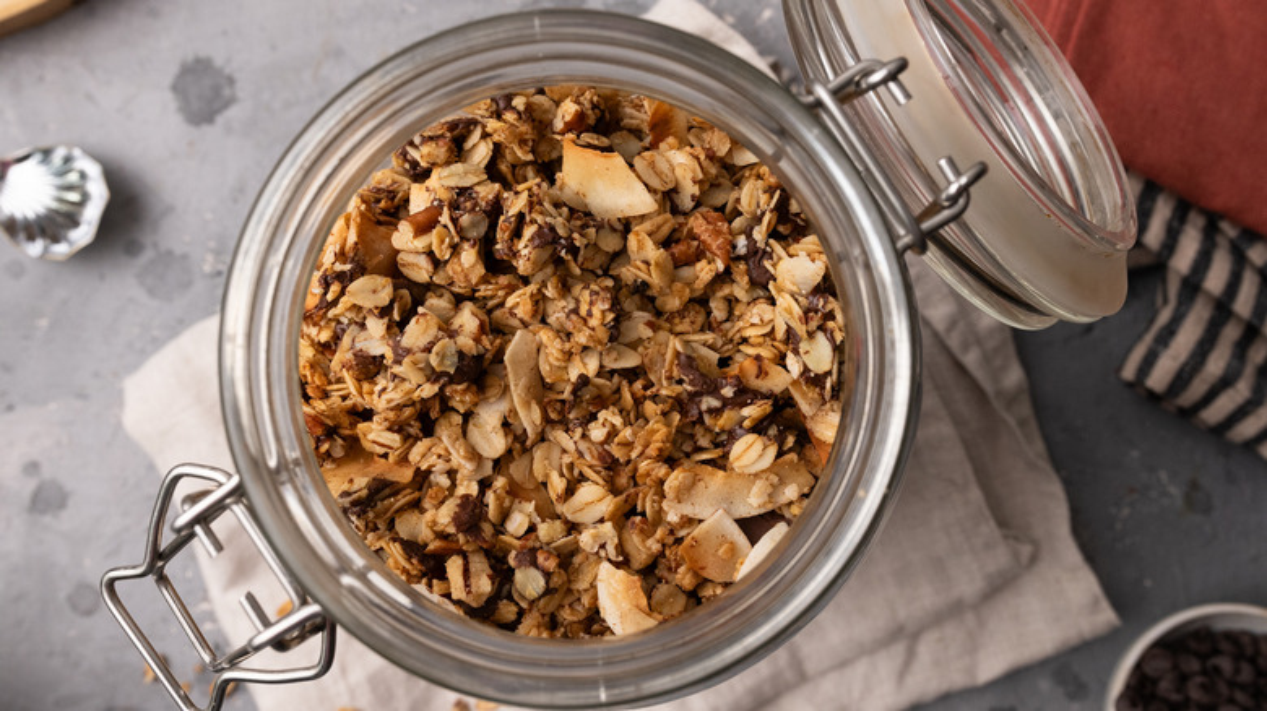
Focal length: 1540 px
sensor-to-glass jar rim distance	9.4 inches
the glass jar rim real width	4.3 inches
